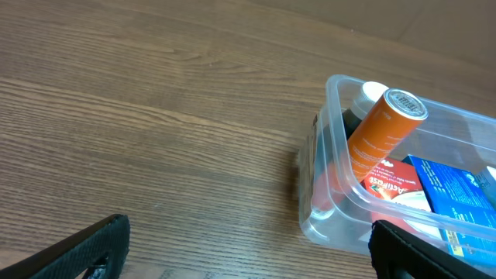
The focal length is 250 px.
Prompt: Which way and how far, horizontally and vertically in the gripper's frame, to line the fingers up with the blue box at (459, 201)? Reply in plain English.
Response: The alignment correction needed for the blue box at (459, 201) in the gripper frame is 21.4 centimeters to the right and 9.4 centimeters down.

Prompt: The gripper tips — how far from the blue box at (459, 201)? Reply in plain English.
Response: Measured from the fingertips, the blue box at (459, 201) is 26.8 centimeters away.

